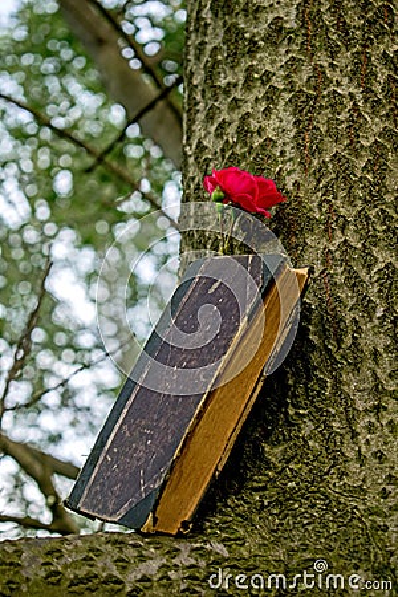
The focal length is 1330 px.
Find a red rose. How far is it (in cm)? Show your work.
Pixel: (243, 190)
Edge pixels: (204, 178), (283, 200)
Size in the image = √((283 − 204)² + (200 − 178)²) = 82 px
Actual size ≈ 5.9 cm
Distance = focal length × actual size / size in the image = 1330 × 5.9 / 82 = 95.7 cm
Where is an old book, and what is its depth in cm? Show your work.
Pixel: (191, 393)
Edge pixels: (114, 520), (273, 255)
Size in the image = √((273 − 114)² + (520 − 255)²) = 309 px
Actual size ≈ 21.4 cm
Distance = focal length × actual size / size in the image = 1330 × 21.4 / 309 = 92.1 cm
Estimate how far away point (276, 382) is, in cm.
96.5
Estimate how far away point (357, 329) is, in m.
0.983
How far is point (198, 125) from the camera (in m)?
1.116
